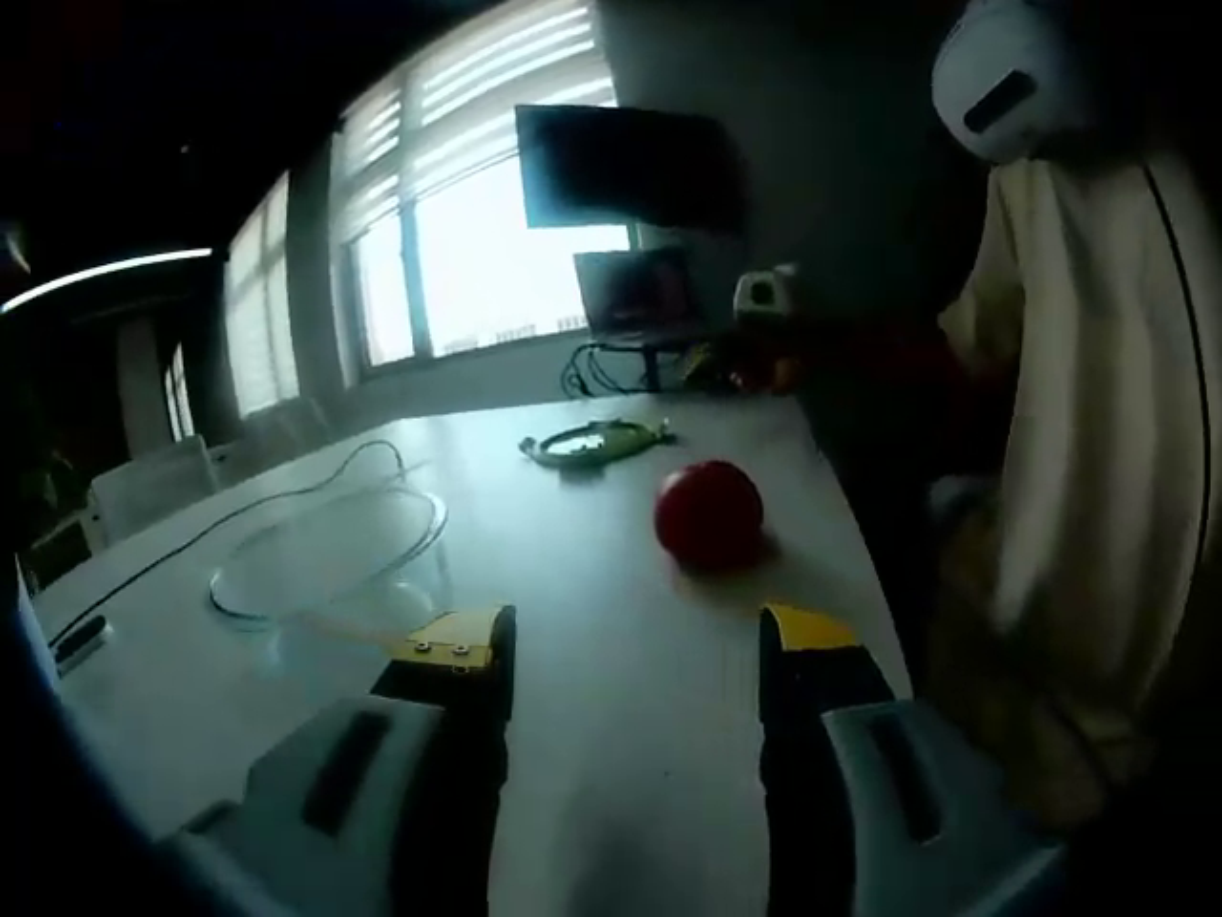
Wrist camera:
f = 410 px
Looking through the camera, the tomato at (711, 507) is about 23 cm away.
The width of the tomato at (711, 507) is 6 cm.
